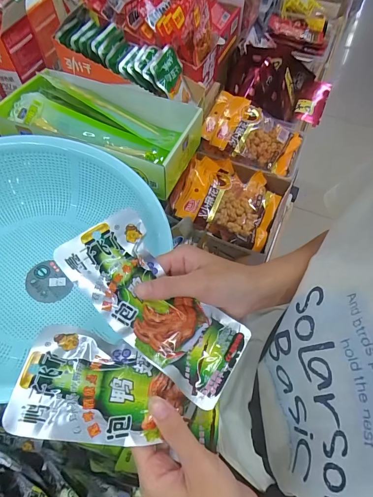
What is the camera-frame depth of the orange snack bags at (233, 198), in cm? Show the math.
Edge pixels: (181, 183), (274, 217)
Actual span across the line of sight ≈ 17.2 cm
Span in pixels = √((274 - 181)² + (217 - 183)²) = 99 px
Focal length ≈ 310 px
Distance = focal length · actual span / span in pixels = 310 · 17.2 / 99 = 53.9 cm
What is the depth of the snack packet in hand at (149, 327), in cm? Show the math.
Edge pixels: (60, 244), (216, 404)
Actual span across the line of sight ≈ 20.6 cm
Span in pixels = √((216 - 60)² + (404 - 244)²) = 223 px
Distance = focal length · actual span / span in pixels = 310 · 20.6 / 223 = 28.6 cm
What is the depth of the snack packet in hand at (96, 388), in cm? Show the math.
Edge pixels: (13, 388), (218, 409)
Actual span across the line of sight ≈ 17.3 cm
Span in pixels = √((218 - 13)² + (409 - 388)²) = 206 px
Distance = focal length · actual span / span in pixels = 310 · 17.3 / 206 = 26.0 cm
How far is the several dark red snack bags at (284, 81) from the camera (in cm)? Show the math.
Edge pixels: (233, 56), (324, 109)
Actual span across the line of sight ≈ 23.7 cm
Span in pixels = √((324 - 233)² + (109 - 56)²) = 105 px
Distance = focal length · actual span / span in pixels = 310 · 23.7 / 105 = 70.0 cm
